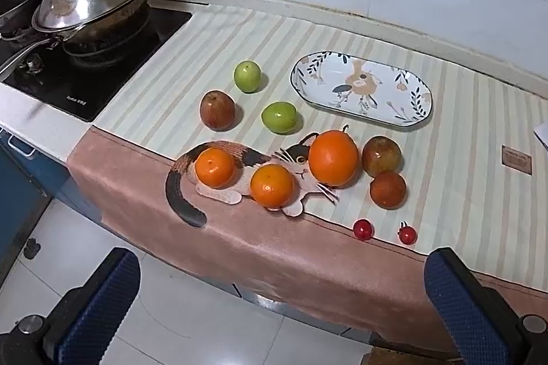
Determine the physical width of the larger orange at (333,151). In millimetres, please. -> Best guess: 78 mm.
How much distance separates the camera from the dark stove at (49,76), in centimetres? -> 73.7 cm from the camera.
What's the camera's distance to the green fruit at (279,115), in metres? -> Estimated at 0.584 m.
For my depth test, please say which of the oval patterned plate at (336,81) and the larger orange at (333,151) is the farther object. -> the oval patterned plate
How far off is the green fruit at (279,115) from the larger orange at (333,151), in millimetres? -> It comes to 123 mm.
